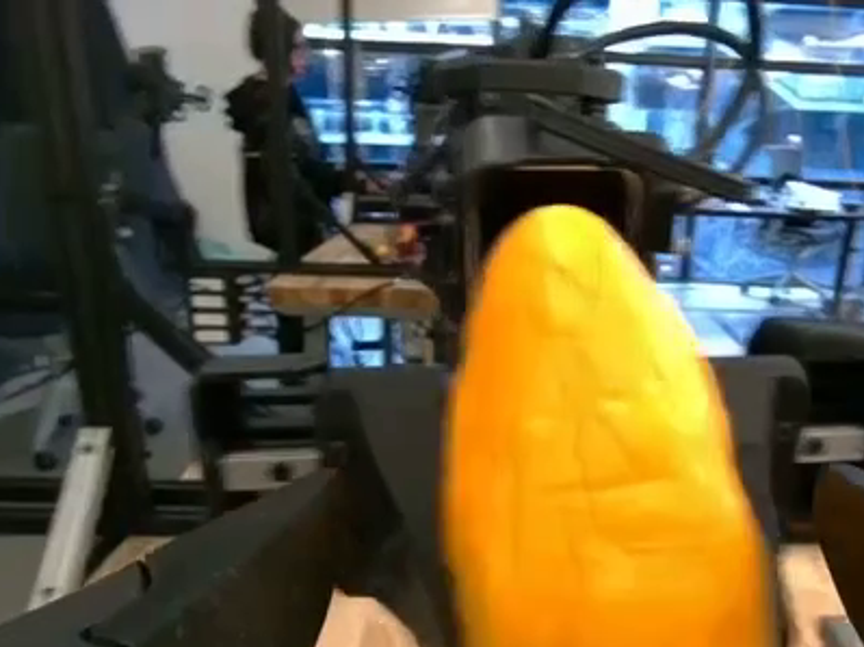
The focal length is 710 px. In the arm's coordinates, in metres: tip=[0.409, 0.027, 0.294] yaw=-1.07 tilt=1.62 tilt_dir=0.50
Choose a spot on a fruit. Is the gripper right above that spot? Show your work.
Fruit: at (600, 520)
Spot straight below the gripper: (600, 506)
Offset right in the image ≈ -0.001 m
Offset up in the image ≈ -0.014 m
Image right, in the arm's axes = (cos(yaw), sin(yaw)) = (cos(-1.07), sin(-1.07)) = (0.480, -0.877)
Image up, in the arm's axes = (-sin(yaw), cos(yaw)) = (0.877, 0.480)
Move = offset right × image right + offset up × image up = -0.001 × (0.480, -0.877) + (-0.014) × (0.877, 0.480) = (-0.013, -0.006) m
Target = tip + move = (0.409, 0.027) + (-0.013, -0.006) = (0.396, 0.021) m
Distance to move = √((-0.013)² + (-0.006)²) = 0.014 m
Lined up (within 0.02 m)? 0.014 < 0.02, so yes
